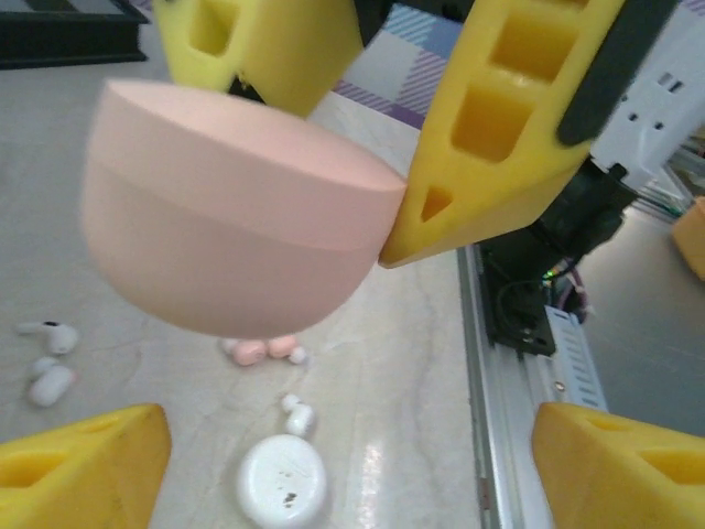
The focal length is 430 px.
- the white case near [283, 481] z-depth: 23cm
- which nearer the point at [163, 164] or the point at [436, 370]: the point at [163, 164]
- range to the point at [375, 440]: 28cm
- point-to-point distance the white case near [283, 481]–the point at [375, 440]: 8cm
- nearer of the point at [586, 265] and the point at [453, 508]: the point at [453, 508]
